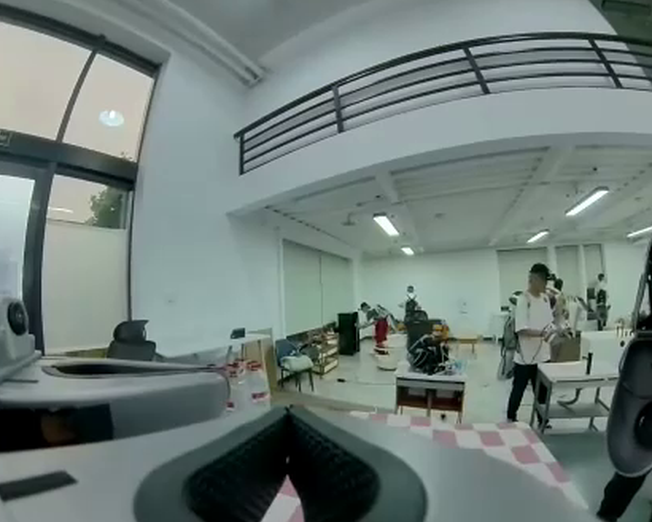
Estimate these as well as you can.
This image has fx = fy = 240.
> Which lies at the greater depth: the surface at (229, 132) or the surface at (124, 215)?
The surface at (229, 132)
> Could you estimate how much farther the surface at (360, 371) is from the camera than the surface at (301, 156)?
1.76 meters
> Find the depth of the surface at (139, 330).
1.26 meters
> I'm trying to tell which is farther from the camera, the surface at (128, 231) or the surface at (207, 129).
The surface at (207, 129)
